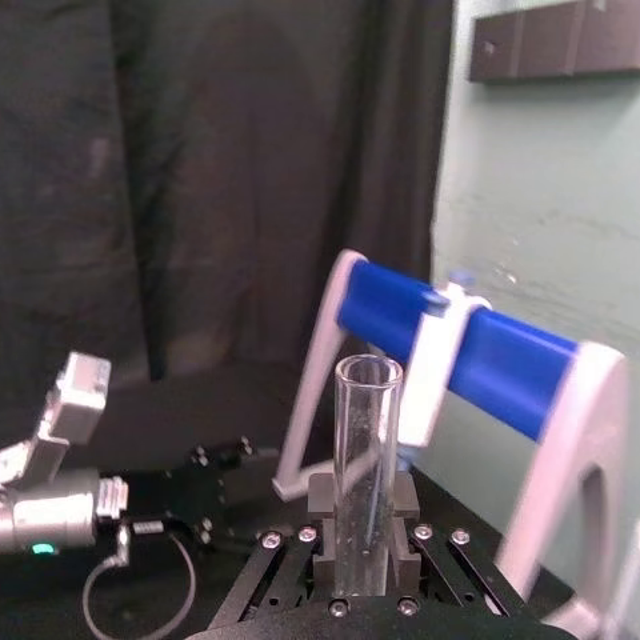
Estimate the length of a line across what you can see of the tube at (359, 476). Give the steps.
Physical size ≈ 1.5 cm
Edges: (333, 476), (392, 477)
Size in the image = √((392 - 333)² + (477 - 476)²) = 59 px
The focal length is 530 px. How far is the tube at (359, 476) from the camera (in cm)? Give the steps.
Depth = focal length × physical size / size in the image = 530 × 1.5 / 59 = 13.5 cm
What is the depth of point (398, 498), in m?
0.14
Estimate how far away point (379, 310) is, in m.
0.49
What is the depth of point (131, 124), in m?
0.69
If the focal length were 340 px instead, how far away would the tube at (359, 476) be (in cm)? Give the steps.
Depth = focal length × physical size / size in the image = 340 × 1.5 / 59 = 8.6 cm
